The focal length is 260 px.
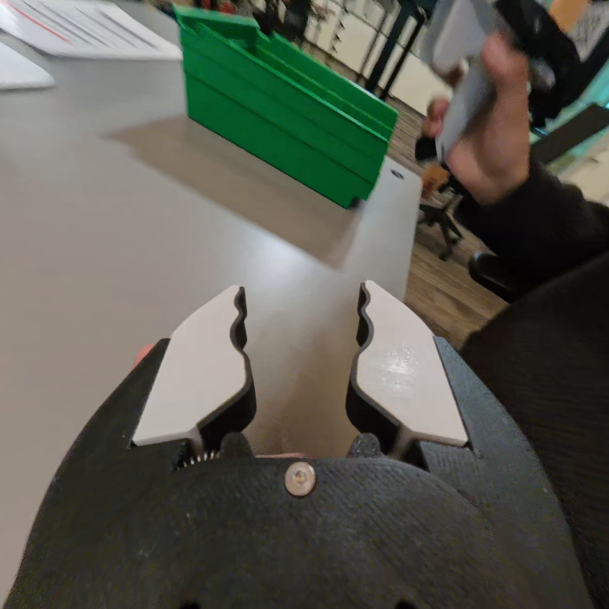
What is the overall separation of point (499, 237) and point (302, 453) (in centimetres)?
32.4

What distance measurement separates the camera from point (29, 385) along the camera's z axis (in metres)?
0.135

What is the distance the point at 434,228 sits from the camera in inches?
92.47

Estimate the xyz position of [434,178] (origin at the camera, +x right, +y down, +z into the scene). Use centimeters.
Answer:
(127.4, -123.9, 250.6)

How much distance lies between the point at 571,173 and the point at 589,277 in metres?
3.888

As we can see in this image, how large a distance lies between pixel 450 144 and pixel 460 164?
3.2cm

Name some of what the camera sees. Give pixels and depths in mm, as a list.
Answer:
- green bin (280,132): 335 mm
- grey table (99,263): 189 mm

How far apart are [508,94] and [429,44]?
0.086 metres

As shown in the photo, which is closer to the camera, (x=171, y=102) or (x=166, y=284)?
(x=166, y=284)

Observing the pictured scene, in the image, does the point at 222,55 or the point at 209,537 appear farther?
the point at 222,55

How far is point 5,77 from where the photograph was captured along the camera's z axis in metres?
0.260

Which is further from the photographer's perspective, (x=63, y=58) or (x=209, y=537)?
(x=63, y=58)

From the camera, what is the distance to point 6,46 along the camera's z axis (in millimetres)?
291

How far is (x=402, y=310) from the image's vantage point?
103 millimetres

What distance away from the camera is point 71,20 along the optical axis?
15.68 inches

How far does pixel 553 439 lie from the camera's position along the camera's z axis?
0.186m

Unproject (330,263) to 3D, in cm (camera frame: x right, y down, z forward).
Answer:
(3.0, -4.7, 29.5)

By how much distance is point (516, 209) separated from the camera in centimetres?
28.0
